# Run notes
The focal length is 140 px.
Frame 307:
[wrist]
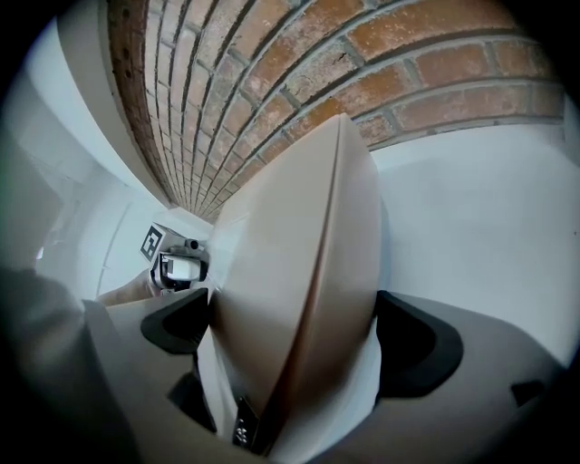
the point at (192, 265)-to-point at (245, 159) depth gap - 23.9cm.
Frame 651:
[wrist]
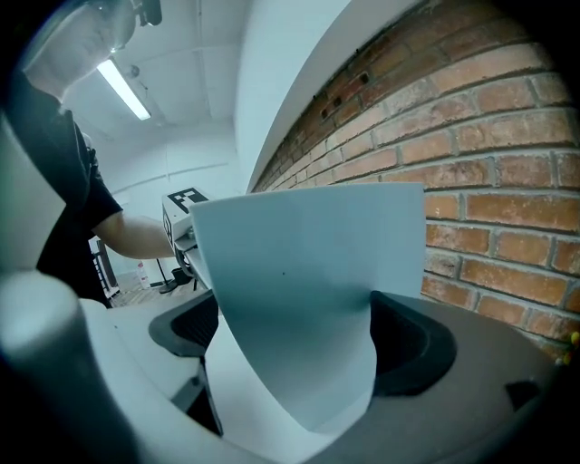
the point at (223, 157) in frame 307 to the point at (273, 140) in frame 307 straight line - 21.7cm.
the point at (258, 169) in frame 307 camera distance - 39.5cm.
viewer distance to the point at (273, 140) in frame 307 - 27.7cm.
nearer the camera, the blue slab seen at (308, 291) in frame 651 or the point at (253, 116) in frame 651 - The blue slab seen at (308, 291) in frame 651.
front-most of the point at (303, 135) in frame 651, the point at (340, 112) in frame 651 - The point at (340, 112) in frame 651.
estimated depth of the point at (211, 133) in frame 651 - 220.3cm.
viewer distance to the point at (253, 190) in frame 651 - 224.2cm.
